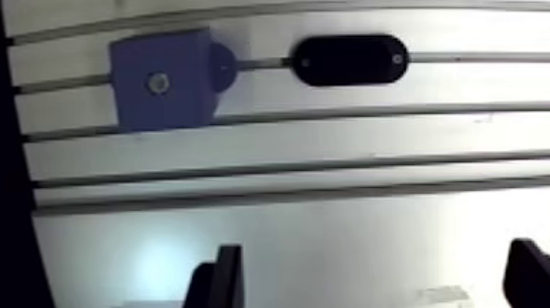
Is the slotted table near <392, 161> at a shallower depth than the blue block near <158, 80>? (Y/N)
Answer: N.
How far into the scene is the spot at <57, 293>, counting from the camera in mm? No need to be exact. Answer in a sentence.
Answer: The z-distance from the camera to the spot at <57, 293> is 549 millimeters.
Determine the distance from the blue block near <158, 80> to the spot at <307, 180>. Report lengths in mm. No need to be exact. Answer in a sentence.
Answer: Going straight from the blue block near <158, 80> to the spot at <307, 180> covers 178 millimeters.
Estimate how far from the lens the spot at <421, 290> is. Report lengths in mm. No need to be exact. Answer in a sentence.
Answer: Along the camera's viewing axis, the spot at <421, 290> is 550 millimeters out.
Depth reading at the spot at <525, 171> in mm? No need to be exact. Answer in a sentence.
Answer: The camera sees the spot at <525, 171> at a depth of 518 millimeters.
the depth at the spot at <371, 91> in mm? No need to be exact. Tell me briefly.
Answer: The spot at <371, 91> is at a depth of 499 millimeters.
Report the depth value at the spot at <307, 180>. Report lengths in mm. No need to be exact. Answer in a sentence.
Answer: Relative to the camera, the spot at <307, 180> sits at a depth of 525 millimeters.
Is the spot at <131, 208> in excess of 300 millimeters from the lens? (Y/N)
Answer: Y.
